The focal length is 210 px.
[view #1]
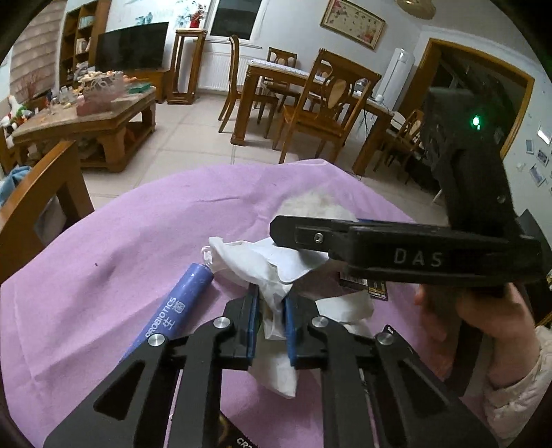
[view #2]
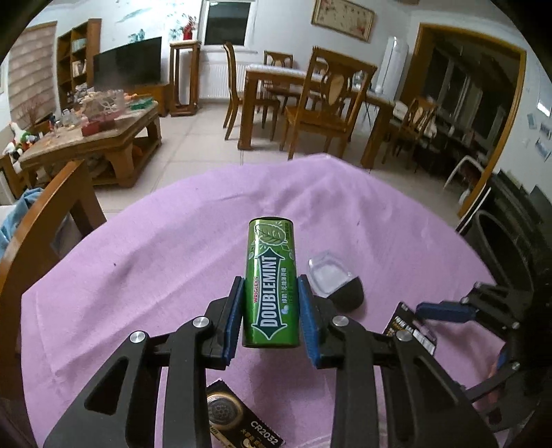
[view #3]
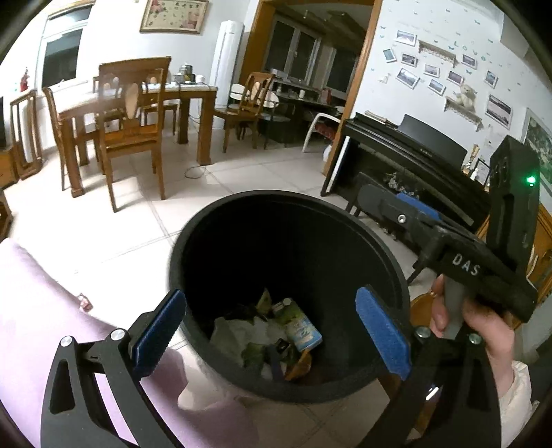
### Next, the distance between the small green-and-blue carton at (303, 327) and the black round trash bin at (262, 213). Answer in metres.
0.216 metres.

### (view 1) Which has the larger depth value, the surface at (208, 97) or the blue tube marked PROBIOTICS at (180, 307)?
The surface at (208, 97).

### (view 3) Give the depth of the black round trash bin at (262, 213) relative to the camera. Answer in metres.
0.322 metres.

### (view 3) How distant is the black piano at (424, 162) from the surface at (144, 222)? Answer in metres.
1.927 metres.

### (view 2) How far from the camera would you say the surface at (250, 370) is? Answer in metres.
0.115 metres.

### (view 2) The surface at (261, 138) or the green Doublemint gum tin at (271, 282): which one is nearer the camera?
The green Doublemint gum tin at (271, 282).

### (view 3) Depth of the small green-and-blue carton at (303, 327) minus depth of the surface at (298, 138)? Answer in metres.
-2.835 metres.

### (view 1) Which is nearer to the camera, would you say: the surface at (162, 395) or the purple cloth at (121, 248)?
The surface at (162, 395).

